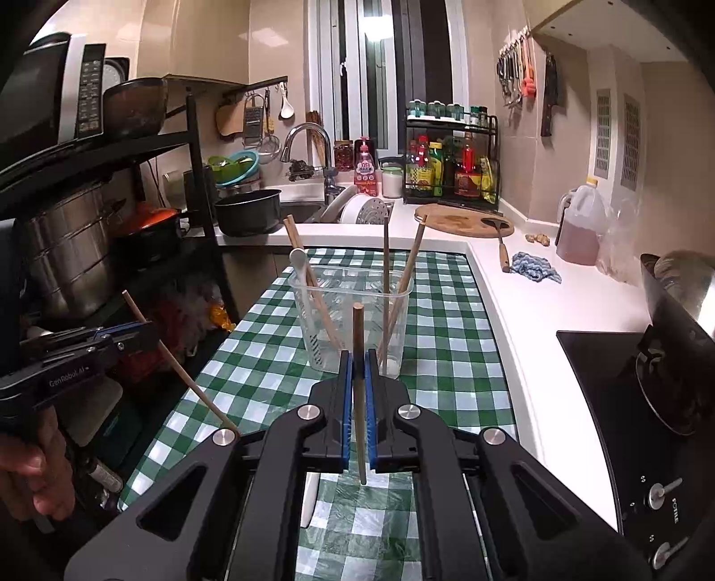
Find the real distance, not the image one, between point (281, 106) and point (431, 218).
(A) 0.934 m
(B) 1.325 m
(A) 0.934 m

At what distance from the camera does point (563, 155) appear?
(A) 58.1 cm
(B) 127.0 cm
(A) 58.1 cm

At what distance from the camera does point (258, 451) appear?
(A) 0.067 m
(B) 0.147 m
(A) 0.067 m

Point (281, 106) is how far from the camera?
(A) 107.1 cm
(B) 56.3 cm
(A) 107.1 cm

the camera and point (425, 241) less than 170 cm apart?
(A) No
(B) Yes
(B) Yes

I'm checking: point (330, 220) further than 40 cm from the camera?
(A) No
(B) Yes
(B) Yes

